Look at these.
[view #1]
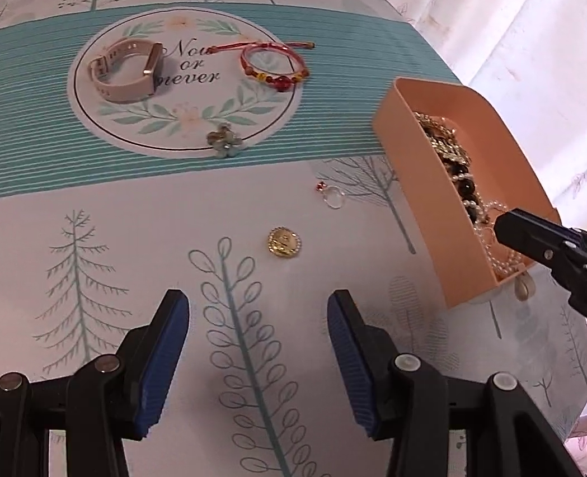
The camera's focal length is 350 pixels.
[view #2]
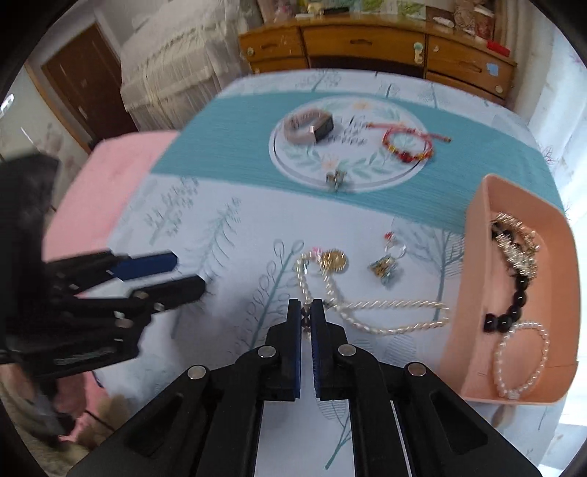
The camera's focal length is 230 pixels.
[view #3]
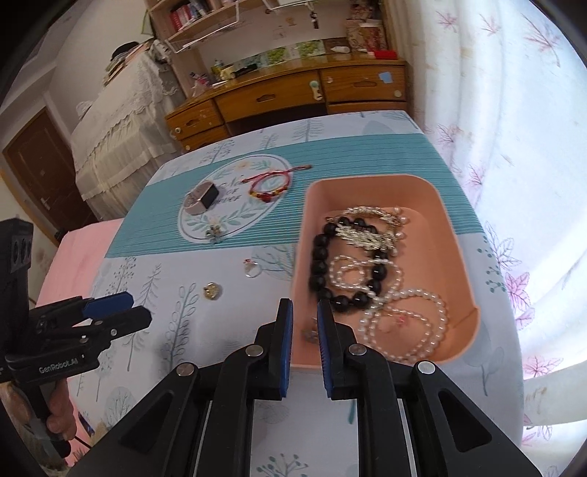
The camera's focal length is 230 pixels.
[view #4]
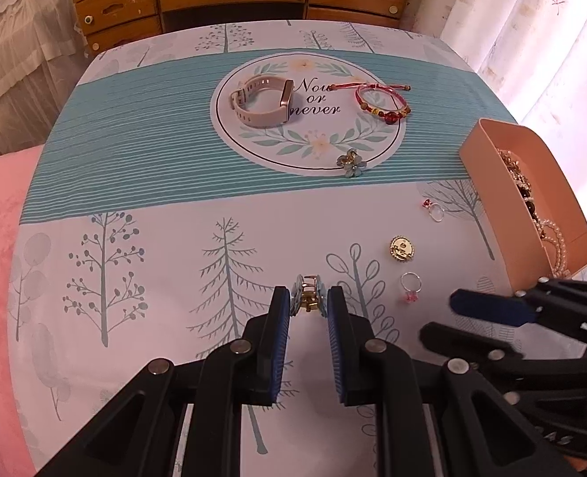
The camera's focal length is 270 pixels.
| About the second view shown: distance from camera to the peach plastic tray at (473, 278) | 13 centimeters |
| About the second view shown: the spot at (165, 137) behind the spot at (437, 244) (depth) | 48 centimeters |
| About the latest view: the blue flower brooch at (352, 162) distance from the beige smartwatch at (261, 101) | 12 centimeters |
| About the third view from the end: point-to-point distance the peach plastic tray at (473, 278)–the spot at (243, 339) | 19 centimeters |
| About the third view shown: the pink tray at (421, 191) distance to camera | 20 centimeters |
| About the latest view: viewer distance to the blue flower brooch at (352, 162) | 21 centimeters |
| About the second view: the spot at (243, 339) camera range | 17 centimeters |
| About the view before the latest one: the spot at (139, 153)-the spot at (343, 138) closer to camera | the spot at (343, 138) |
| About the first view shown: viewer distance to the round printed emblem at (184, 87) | 24 centimeters |
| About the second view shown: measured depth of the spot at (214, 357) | 17 centimeters |
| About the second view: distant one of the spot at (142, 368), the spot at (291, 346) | the spot at (142, 368) |
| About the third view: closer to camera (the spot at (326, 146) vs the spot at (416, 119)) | the spot at (326, 146) |
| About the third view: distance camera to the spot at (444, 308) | 16 centimeters |
